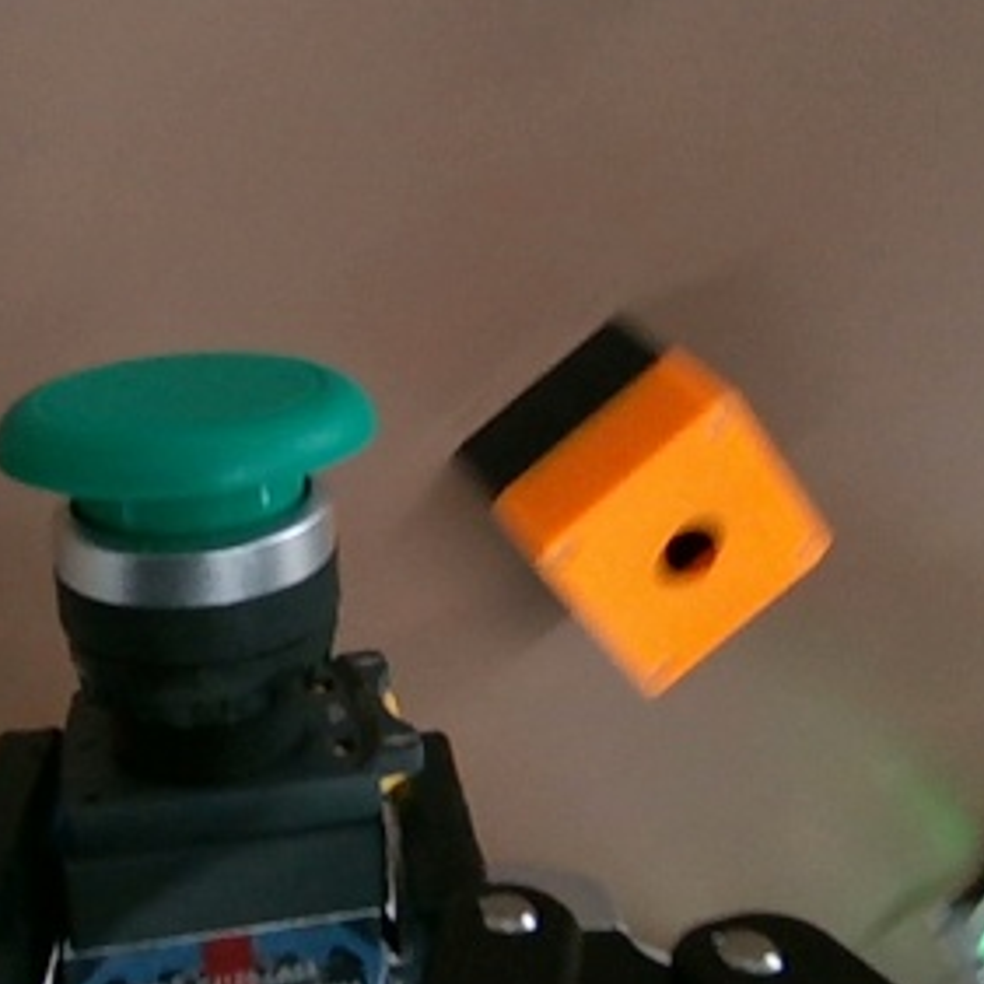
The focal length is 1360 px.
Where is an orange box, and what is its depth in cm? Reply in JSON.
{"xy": [649, 513], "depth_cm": 39.4}
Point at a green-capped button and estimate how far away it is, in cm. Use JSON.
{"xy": [183, 513], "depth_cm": 13.2}
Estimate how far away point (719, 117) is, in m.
0.424
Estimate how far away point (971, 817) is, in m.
0.609
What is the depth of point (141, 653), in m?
0.133
